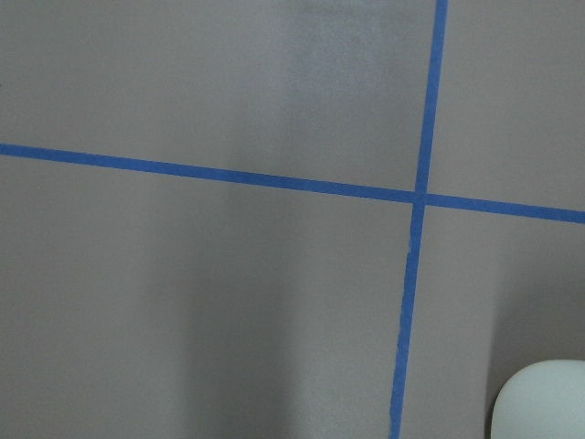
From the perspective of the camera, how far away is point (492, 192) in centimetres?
35.3

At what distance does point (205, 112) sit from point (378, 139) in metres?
0.15

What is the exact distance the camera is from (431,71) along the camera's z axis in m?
0.36

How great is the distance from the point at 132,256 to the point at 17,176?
0.13 metres

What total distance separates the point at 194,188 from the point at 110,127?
93 millimetres

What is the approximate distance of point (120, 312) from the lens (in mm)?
360

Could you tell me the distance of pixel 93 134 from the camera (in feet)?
1.22

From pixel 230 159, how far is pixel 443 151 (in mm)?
181

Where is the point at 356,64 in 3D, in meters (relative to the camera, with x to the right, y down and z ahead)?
(0.054, -0.132, 0.364)

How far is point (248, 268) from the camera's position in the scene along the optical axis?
0.36 meters

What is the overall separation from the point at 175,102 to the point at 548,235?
0.34m

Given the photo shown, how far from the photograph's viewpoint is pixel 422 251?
13.87 inches

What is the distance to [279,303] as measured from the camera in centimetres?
35.5

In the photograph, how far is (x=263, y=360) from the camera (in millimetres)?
353

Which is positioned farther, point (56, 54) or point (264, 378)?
point (56, 54)

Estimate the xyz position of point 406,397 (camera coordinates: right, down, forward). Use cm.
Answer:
(9.2, 14.7, 34.6)

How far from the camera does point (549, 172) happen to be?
35.2cm

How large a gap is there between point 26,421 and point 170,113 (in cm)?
29.1

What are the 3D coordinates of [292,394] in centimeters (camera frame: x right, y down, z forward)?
(-0.1, 14.6, 35.0)

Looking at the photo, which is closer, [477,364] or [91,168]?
[477,364]
